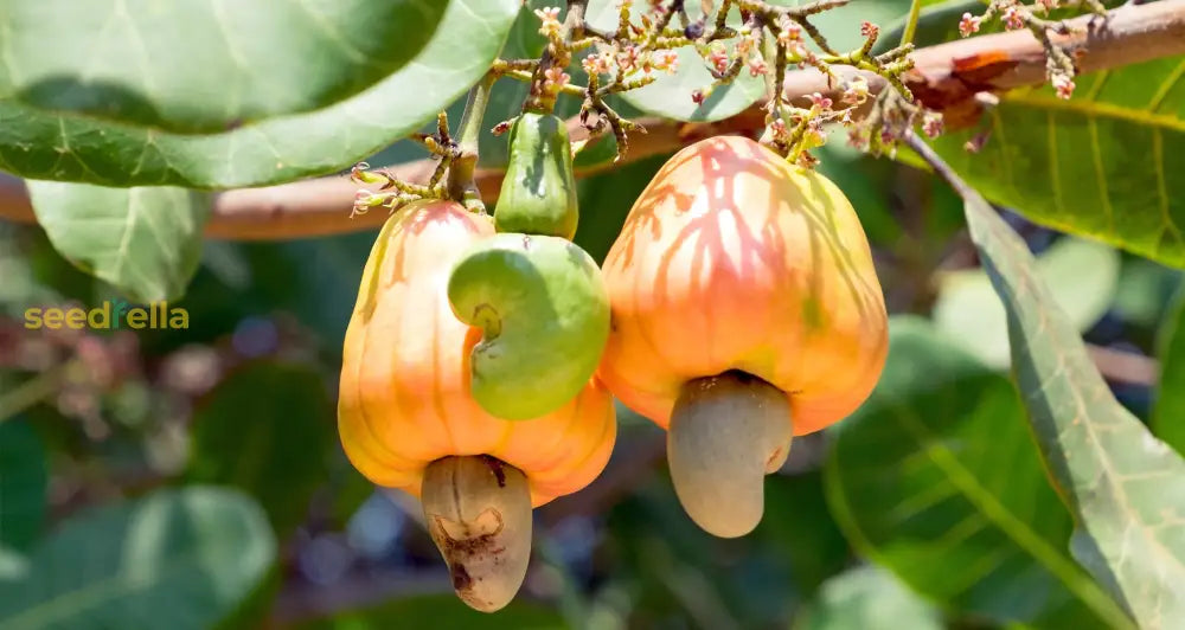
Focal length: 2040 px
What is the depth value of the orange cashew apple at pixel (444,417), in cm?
40.4 cm

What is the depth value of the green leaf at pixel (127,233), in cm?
57.1 cm

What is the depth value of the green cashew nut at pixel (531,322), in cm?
39.0 cm

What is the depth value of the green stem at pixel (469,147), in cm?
43.2 cm

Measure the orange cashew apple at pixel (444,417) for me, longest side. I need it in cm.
7.7 cm

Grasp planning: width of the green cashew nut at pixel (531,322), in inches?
1.1 in

